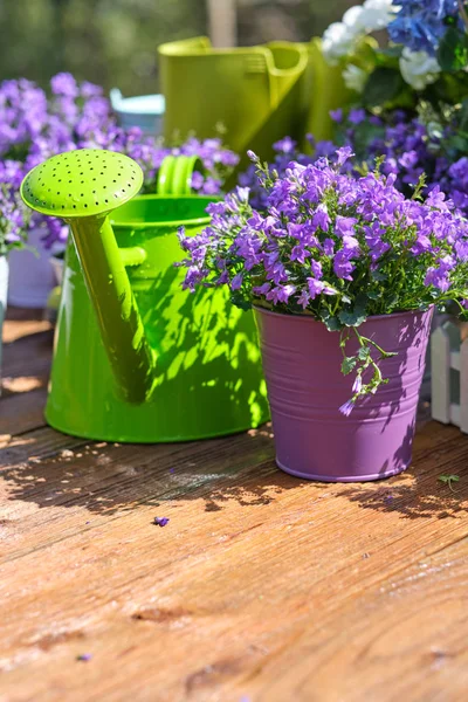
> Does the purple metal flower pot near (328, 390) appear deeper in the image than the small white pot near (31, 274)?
no
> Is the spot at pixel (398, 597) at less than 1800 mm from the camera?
yes
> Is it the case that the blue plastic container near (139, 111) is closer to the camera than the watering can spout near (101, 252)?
no
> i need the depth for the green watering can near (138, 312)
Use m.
1.168 m
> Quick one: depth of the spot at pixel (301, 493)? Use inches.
44.1 in
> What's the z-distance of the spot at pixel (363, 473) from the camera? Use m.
1.133 m
